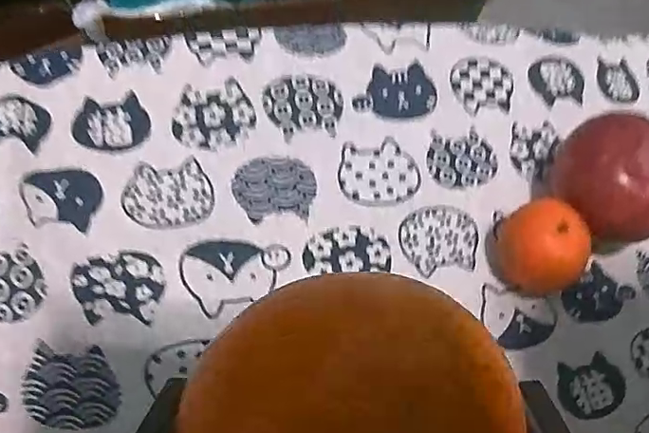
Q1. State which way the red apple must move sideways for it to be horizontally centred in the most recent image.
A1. left

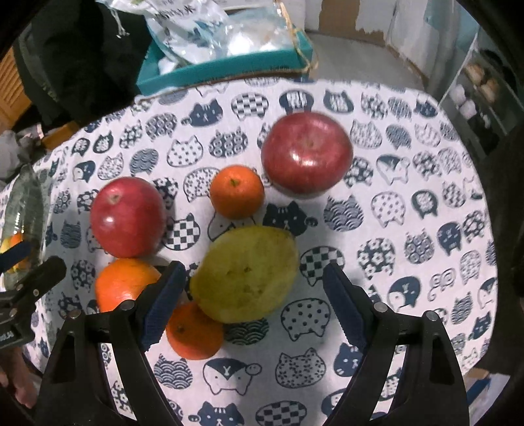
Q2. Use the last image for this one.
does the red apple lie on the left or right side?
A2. left

